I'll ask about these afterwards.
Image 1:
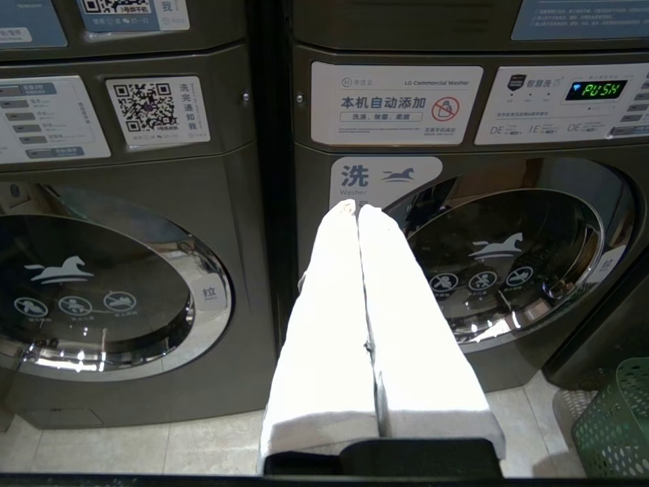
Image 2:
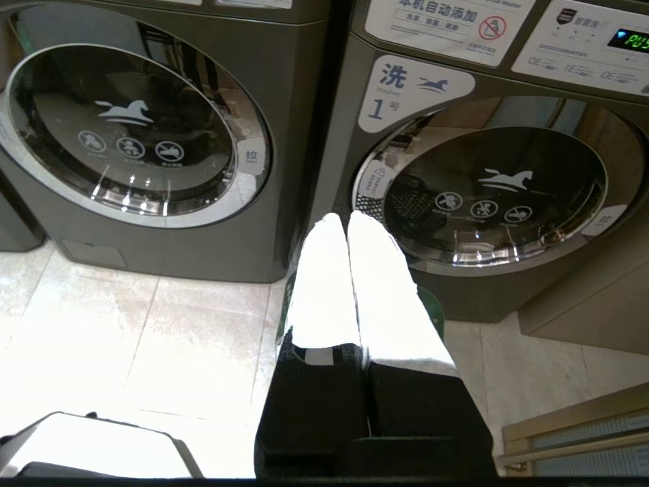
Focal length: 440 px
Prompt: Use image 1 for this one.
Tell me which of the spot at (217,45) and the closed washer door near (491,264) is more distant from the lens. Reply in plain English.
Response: That would be the closed washer door near (491,264).

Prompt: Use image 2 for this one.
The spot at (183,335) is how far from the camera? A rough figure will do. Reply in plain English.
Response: I'd say 49 inches.

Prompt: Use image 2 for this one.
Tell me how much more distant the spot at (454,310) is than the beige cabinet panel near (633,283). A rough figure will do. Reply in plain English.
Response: 9 inches, approximately.

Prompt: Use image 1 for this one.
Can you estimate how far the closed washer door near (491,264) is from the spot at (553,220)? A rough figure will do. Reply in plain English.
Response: 5 inches

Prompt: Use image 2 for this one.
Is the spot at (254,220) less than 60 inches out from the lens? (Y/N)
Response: Y

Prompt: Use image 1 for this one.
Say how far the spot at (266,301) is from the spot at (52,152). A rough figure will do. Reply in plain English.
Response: Just about 18 inches.

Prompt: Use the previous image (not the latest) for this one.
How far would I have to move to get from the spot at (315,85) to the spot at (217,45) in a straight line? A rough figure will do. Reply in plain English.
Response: About 4 inches, straight-line.

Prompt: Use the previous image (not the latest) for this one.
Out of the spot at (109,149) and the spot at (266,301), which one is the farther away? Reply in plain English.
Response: The spot at (266,301), it's more distant.

